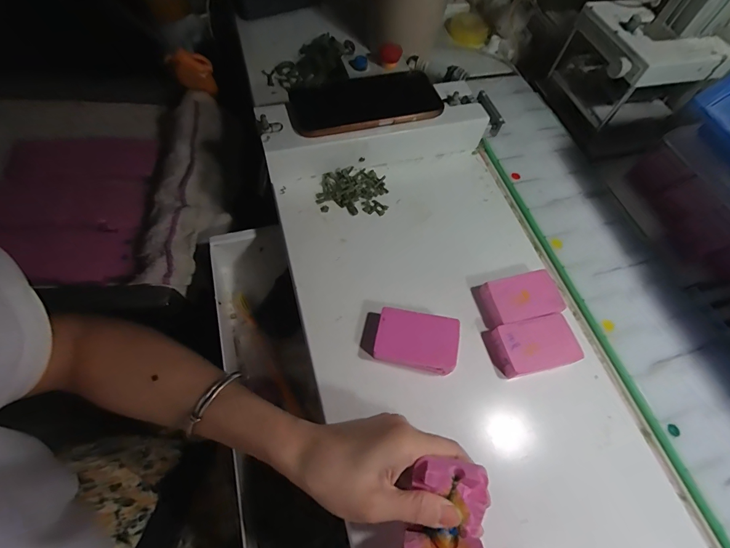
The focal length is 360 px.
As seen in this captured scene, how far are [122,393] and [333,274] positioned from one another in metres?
0.194

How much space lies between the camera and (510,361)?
313mm

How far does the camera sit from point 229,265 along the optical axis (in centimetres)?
44.6

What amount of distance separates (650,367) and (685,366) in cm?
3.5

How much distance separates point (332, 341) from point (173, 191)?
0.984 feet

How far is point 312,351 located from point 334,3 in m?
0.573

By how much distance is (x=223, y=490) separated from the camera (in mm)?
373

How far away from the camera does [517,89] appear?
1.683 ft

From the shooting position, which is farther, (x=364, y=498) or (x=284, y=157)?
(x=284, y=157)

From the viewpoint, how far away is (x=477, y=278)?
1.194ft

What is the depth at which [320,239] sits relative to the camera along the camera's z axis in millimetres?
375

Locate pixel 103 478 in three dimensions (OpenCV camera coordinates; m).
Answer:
(-0.238, 0.187, 0.333)

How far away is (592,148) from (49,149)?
748mm

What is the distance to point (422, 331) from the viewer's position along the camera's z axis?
1.008 feet

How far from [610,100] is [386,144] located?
303 mm

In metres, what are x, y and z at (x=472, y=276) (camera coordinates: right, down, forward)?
(0.108, 0.002, 0.365)

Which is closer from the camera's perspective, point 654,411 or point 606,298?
point 654,411

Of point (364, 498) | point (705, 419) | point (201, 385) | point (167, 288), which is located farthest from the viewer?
point (167, 288)

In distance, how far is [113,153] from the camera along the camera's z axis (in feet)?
1.744

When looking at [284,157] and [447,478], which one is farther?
[284,157]

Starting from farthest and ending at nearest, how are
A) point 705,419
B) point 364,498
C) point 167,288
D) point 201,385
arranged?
point 167,288 > point 705,419 > point 201,385 > point 364,498

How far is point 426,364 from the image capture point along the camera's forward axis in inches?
11.97

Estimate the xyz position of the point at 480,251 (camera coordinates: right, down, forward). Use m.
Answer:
(0.120, -0.023, 0.379)
